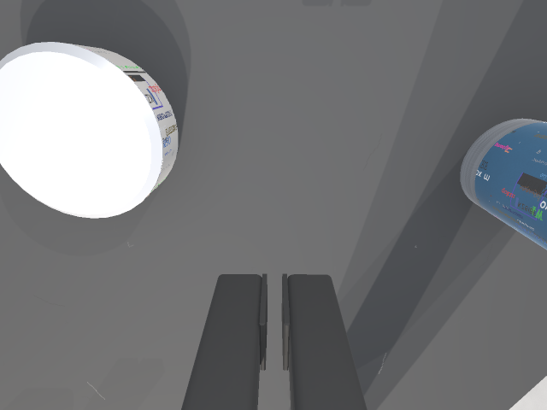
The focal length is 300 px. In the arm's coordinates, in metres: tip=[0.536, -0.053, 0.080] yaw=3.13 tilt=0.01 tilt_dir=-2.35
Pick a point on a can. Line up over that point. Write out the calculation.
Can: at (84, 128)
Going straight down, the gripper lands at: (274, 178)
Gap right in the image ~ -0.089 m
Gap up in the image ~ 0.035 m
Image right, in the arm's axes = (cos(yaw), sin(yaw)) = (cos(3.13), sin(3.13)) = (-1.000, 0.012)
Image up, in the arm's axes = (-sin(yaw), cos(yaw)) = (-0.012, -1.000)
Move = gap right * image right + gap up * image up = -0.089 * (-1.000, 0.012) + 0.035 * (-0.012, -1.000) = (0.089, -0.036) m
Goal = tip + move = (0.536, -0.053) + (0.089, -0.036) = (0.625, -0.089) m
Distance to move = sqrt(0.089**2 + (-0.036)**2) = 0.096 m
Lined up before the move (within 0.02 m)? 0.096 >= 0.02, so no
